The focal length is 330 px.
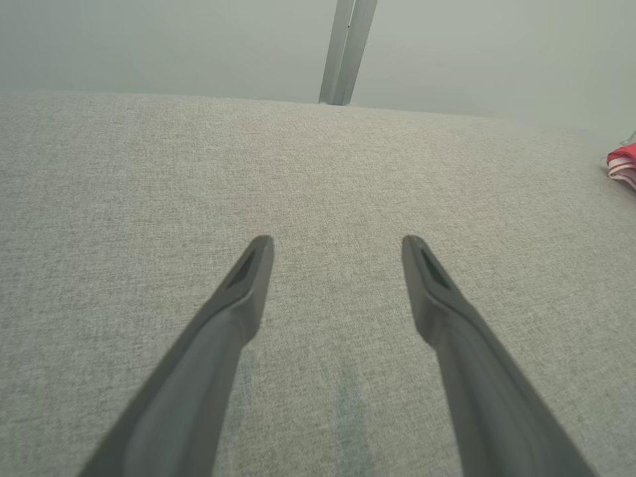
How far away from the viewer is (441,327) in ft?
0.246

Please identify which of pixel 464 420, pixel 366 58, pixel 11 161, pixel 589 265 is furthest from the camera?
pixel 366 58

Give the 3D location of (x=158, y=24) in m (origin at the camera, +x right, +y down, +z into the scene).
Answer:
(-0.252, -0.339, 0.488)

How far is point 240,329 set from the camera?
81mm

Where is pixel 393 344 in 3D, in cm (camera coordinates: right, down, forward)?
(3.8, 5.2, 16.1)

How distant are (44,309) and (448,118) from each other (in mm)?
437

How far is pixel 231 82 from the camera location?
1.918 ft

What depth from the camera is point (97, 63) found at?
1.652 ft

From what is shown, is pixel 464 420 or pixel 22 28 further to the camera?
pixel 22 28

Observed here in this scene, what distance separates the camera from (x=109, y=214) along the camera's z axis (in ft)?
0.596

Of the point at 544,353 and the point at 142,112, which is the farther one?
the point at 142,112

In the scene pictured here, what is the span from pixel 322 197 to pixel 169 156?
0.370ft

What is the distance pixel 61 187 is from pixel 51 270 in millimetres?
64

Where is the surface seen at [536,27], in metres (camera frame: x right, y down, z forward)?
(0.474, -0.457, 0.650)

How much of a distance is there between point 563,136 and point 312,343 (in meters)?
0.512

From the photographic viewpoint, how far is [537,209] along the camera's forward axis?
0.268 meters

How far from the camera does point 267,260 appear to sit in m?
0.097

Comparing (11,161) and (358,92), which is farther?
(358,92)

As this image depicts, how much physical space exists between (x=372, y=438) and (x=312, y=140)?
228mm

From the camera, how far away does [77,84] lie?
0.516 metres

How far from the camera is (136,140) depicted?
23.6cm

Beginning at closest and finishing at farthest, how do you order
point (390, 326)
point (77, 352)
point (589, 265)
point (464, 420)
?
point (464, 420) < point (77, 352) < point (390, 326) < point (589, 265)

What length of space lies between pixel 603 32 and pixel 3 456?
112.0cm
